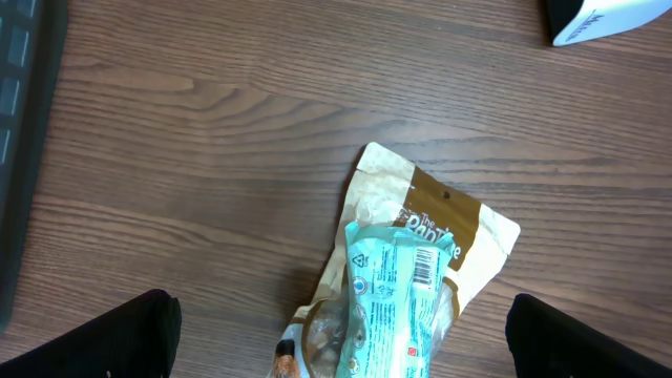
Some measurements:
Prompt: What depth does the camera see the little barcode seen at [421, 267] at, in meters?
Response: 0.242 meters

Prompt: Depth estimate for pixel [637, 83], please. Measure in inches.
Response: 11.7 inches

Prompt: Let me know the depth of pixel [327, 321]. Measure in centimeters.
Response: 26.3 centimeters

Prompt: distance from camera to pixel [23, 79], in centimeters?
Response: 27.7 centimeters

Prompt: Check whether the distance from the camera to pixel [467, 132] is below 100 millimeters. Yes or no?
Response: no

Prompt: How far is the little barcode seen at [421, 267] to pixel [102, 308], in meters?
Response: 0.278 meters

